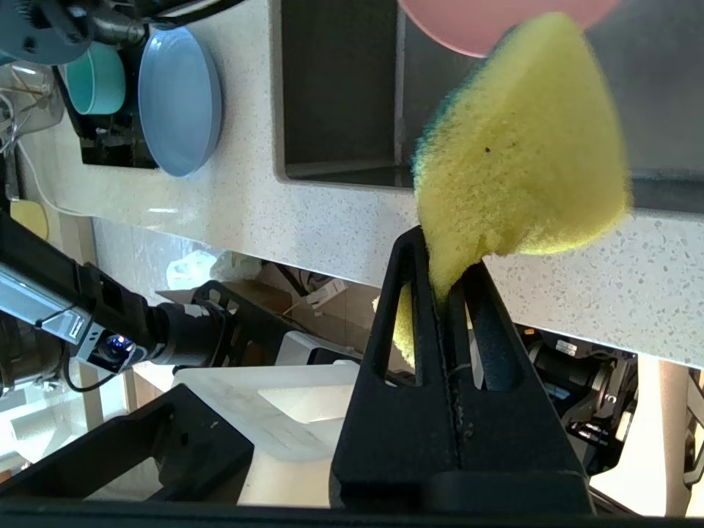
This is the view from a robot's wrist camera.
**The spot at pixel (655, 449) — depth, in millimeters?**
approx. 896 mm

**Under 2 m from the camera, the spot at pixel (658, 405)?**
yes

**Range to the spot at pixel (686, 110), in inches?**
approx. 17.7 in

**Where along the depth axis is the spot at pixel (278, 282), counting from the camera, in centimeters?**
approx. 207.1 cm

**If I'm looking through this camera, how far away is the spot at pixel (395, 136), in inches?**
approx. 28.2 in

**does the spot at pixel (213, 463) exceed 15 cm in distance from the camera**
yes

